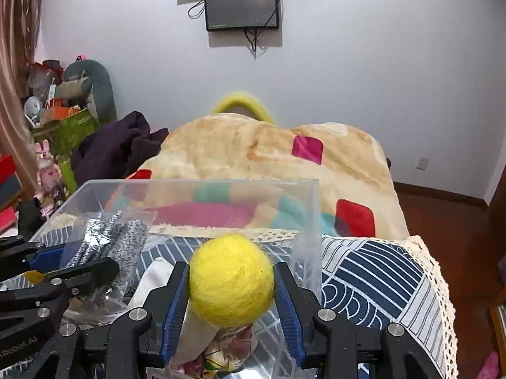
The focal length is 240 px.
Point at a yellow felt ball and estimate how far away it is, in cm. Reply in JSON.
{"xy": [232, 277], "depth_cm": 10.2}
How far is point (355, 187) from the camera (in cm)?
51.2
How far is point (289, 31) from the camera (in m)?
1.01
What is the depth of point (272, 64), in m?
1.17
